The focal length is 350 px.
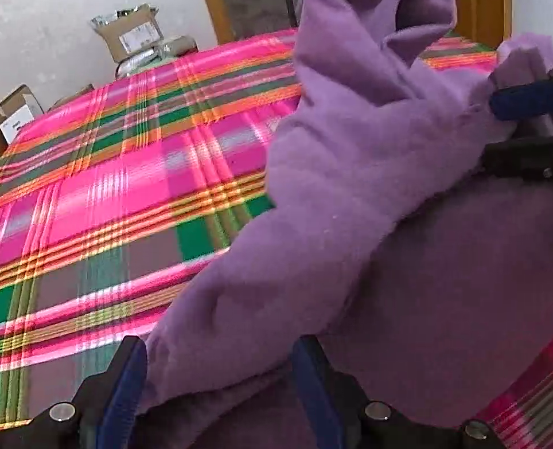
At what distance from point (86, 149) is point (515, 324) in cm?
40.7

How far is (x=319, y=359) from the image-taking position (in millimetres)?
101

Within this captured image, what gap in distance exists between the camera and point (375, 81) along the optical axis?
224mm

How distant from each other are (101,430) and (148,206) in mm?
201

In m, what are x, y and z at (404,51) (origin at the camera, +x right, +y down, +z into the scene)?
(0.099, -0.128, 0.227)

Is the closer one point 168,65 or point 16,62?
point 168,65

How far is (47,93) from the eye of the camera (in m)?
1.123

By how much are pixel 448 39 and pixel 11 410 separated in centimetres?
67.7

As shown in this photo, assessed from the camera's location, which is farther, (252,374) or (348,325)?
(348,325)

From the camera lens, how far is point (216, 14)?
120.4 centimetres

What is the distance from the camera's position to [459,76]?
28.2 centimetres

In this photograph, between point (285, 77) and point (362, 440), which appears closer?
point (362, 440)

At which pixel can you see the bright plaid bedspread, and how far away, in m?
(86,215), 0.253 m

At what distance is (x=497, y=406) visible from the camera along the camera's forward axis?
0.116 metres

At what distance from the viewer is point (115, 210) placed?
9.86 inches

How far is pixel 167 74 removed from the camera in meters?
0.482

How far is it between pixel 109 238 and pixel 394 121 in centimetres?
20.1

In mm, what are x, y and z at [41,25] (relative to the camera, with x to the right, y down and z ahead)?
(-842, -788, 955)
